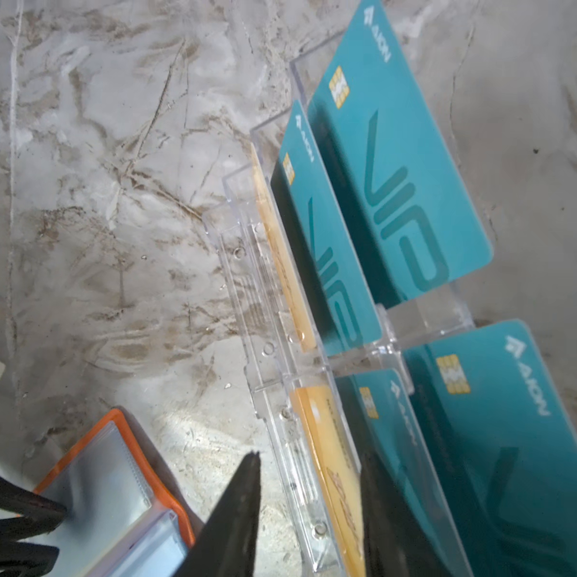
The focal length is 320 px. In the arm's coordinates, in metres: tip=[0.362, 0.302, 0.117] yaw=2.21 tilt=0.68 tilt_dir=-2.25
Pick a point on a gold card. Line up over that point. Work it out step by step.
Gold card: pixel (335, 450)
Going straight down, the gripper lands at: (324, 441)
Offset right in the image ≈ 0.005 m
Offset up in the image ≈ -0.002 m
Image right, in the arm's axes = (cos(yaw), sin(yaw)) = (cos(2.21), sin(2.21)) = (-0.597, 0.803)
Image up, in the arm's axes = (-sin(yaw), cos(yaw)) = (-0.803, -0.597)
Move = offset right · image right + offset up · image up = 0.005 · (-0.597, 0.803) + (-0.002) · (-0.803, -0.597) = (-0.001, 0.005) m
Target = tip + move = (0.362, 0.302) + (-0.001, 0.005) = (0.361, 0.307) m
Distance to move = √((-0.001)² + 0.005²) = 0.005 m
Lined up already (within 0.02 m)? 0.005 < 0.02, so yes
